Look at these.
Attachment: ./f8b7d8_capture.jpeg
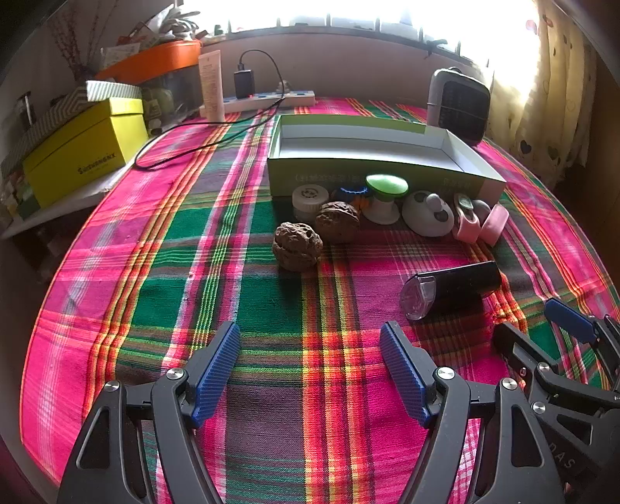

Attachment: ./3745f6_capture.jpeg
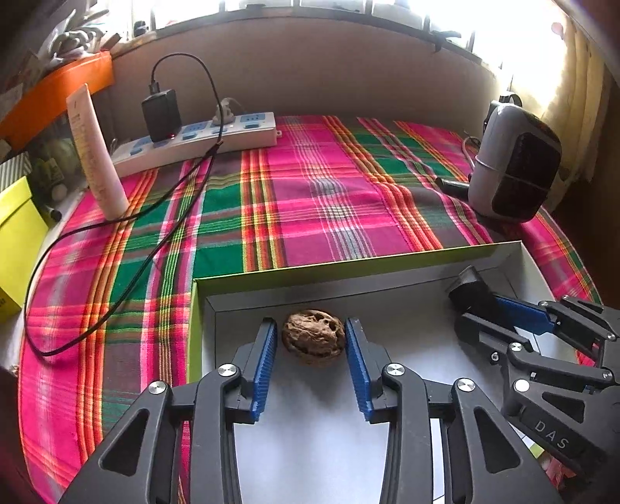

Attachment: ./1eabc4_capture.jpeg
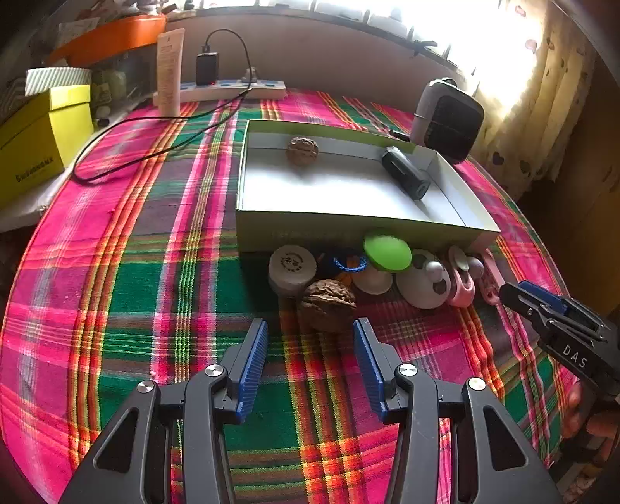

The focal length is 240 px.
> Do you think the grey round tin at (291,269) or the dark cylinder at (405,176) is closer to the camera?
Of the two, the grey round tin at (291,269) and the dark cylinder at (405,176), the one nearest the camera is the grey round tin.
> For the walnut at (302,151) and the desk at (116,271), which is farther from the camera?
Comparing how far the walnut at (302,151) and the desk at (116,271) are from the camera, the farther is the walnut.
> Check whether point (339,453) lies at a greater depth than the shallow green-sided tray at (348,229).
No.
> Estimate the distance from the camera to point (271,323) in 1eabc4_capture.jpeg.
The picture puts point (271,323) in 1eabc4_capture.jpeg at a depth of 5.2 inches.
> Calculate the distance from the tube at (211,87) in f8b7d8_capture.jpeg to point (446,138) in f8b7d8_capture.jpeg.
distance from the tube at (211,87) in f8b7d8_capture.jpeg to point (446,138) in f8b7d8_capture.jpeg is roughly 15.4 inches
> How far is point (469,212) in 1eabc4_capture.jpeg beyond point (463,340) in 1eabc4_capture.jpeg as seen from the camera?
The depth of point (469,212) in 1eabc4_capture.jpeg exceeds that of point (463,340) in 1eabc4_capture.jpeg by 3.1 inches.
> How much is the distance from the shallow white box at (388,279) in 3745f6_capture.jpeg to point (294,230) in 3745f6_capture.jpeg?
Straight-line distance, the shallow white box at (388,279) in 3745f6_capture.jpeg to point (294,230) in 3745f6_capture.jpeg: 3.1 inches.
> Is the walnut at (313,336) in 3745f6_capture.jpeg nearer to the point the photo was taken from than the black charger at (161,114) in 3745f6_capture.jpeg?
Yes.
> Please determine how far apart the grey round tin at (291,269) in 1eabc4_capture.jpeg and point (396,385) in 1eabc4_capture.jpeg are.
The distance of the grey round tin at (291,269) in 1eabc4_capture.jpeg from point (396,385) in 1eabc4_capture.jpeg is about 3.3 inches.
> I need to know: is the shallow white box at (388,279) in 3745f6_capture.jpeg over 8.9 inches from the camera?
No.
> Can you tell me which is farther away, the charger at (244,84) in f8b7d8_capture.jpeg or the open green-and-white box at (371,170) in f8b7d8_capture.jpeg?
Of the two, the charger at (244,84) in f8b7d8_capture.jpeg and the open green-and-white box at (371,170) in f8b7d8_capture.jpeg, the farther is the charger.
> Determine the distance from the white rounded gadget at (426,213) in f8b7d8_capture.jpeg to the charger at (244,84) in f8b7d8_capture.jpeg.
The segment joining the white rounded gadget at (426,213) in f8b7d8_capture.jpeg and the charger at (244,84) in f8b7d8_capture.jpeg has a length of 18.9 inches.
